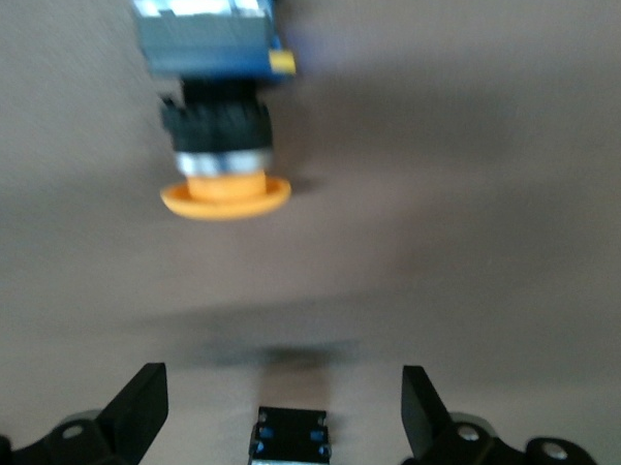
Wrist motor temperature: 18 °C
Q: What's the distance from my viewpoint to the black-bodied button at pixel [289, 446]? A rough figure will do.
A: That's 7 in.
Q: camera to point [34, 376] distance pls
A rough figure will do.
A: About 7 in.
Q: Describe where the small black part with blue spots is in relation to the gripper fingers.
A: It is between the two black gripper fingers, at the bottom of the view.
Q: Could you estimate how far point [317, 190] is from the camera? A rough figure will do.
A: 6 in or so.
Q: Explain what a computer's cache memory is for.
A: It keeps frequently used data close to the processor so it can be reached faster.
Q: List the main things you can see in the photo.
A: A push button with an orange cap, black gripper fingers, a small black and blue part, a grey surface
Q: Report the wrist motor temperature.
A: The wrist motor temperature is 18 °C.
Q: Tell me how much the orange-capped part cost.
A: Can't tell from the photo.
